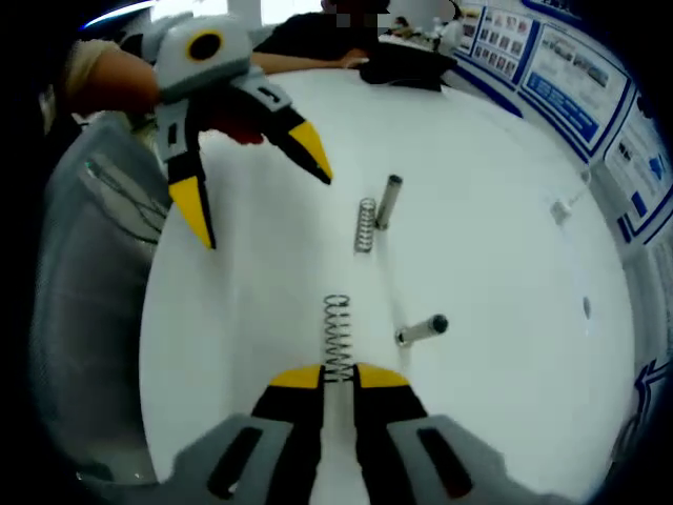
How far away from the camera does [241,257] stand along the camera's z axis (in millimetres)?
180

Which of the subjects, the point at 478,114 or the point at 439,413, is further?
the point at 478,114

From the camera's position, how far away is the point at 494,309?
6.81 inches

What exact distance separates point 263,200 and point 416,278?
0.165 meters

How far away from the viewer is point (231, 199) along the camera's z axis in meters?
0.209

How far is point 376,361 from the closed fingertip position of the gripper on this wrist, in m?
0.037

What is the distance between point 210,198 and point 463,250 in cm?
27.4

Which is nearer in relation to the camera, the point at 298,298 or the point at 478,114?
the point at 298,298

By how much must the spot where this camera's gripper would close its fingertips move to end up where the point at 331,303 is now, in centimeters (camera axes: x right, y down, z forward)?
(-1.0, -2.9, 4.3)

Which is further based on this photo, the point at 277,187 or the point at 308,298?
the point at 277,187

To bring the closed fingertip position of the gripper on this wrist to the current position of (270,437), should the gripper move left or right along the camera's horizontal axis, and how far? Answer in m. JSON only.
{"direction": "left", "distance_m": 0.023}

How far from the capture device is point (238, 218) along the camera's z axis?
0.650ft

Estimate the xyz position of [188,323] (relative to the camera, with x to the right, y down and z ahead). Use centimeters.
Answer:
(-12.8, 5.3, 15.0)

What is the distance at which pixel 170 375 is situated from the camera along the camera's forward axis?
12.7 cm

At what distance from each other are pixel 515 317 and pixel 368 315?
0.525 feet

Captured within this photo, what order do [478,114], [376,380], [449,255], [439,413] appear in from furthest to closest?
[478,114]
[449,255]
[439,413]
[376,380]

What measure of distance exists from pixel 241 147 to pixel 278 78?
1.123 feet

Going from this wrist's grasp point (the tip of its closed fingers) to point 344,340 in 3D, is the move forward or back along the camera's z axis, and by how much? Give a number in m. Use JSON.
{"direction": "forward", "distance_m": 0.031}

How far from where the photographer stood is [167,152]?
104 millimetres

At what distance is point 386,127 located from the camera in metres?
0.290

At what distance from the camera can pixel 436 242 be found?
201 millimetres

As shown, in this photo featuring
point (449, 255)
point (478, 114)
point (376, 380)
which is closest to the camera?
point (376, 380)

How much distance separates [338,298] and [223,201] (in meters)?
0.158

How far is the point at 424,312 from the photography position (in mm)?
169

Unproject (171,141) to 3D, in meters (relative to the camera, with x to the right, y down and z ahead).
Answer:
(-0.119, -0.084, 0.106)

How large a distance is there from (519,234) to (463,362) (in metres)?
0.192

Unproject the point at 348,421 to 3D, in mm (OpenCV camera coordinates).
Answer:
(6, 116, 129)
